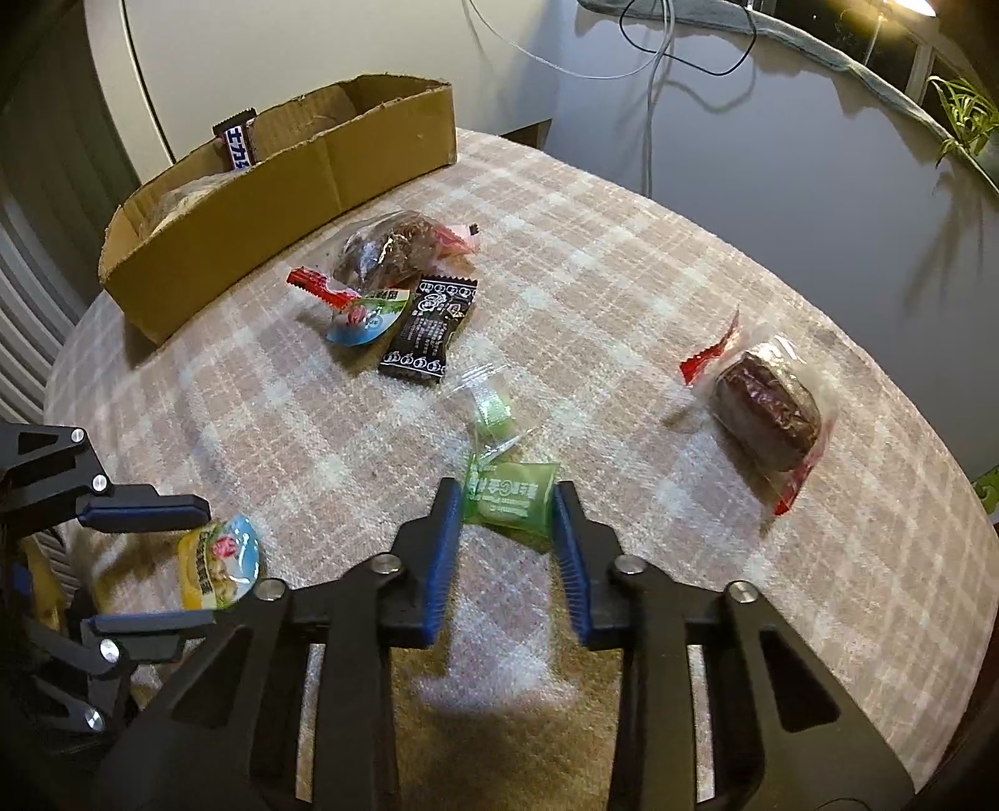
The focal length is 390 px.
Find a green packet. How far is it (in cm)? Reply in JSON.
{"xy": [504, 494], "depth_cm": 12.5}
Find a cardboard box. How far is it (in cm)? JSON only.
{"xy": [393, 125], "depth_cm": 18.9}
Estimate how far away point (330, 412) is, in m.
0.15
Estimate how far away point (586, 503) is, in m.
0.13
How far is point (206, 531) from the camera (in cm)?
10.2
